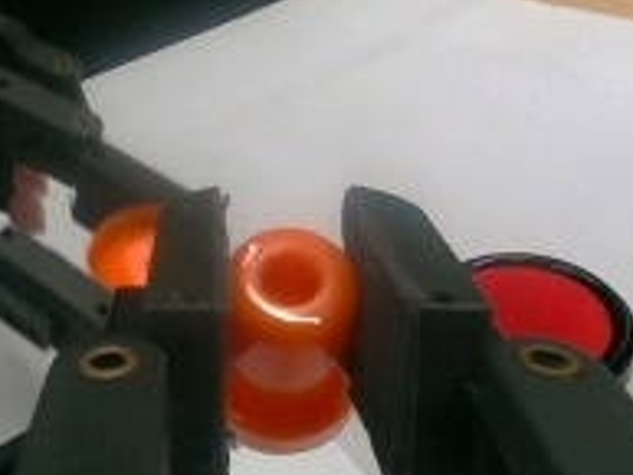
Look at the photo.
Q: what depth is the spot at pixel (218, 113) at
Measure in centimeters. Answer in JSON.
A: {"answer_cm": 44}
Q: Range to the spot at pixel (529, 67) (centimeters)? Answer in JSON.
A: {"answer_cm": 42}
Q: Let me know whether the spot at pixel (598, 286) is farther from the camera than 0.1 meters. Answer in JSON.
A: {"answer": true}
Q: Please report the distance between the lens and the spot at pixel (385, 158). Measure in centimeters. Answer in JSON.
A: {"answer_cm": 37}
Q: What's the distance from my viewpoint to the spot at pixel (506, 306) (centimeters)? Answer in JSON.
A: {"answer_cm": 25}
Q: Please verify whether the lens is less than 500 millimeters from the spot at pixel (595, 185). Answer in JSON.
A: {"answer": true}
